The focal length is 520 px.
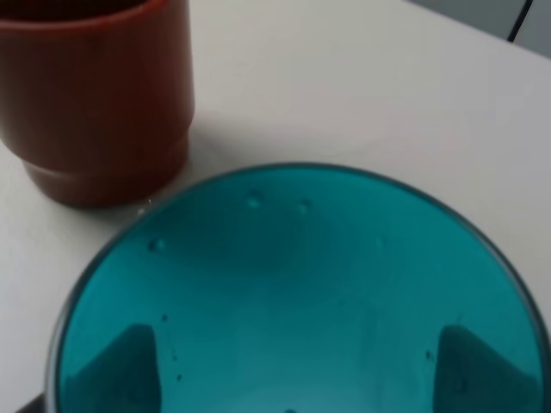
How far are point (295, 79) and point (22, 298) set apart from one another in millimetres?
167

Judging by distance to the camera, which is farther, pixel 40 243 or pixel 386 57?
pixel 386 57

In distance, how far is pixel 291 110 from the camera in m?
0.262

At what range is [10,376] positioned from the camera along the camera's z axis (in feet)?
0.563

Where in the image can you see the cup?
[294, 293]

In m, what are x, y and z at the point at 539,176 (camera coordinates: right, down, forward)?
(0.122, -0.014, 0.246)

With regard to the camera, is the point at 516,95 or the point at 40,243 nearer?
the point at 40,243

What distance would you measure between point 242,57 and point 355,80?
6.2cm

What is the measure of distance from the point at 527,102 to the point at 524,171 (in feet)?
0.172

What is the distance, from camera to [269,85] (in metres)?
0.272

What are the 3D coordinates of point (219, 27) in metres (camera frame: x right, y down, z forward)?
(-0.033, -0.103, 0.299)

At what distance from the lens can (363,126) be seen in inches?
10.19

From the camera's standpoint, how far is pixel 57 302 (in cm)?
18.9

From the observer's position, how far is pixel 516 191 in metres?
0.239

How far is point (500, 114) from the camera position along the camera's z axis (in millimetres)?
271

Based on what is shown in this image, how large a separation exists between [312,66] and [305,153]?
65 millimetres

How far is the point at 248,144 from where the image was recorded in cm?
24.5
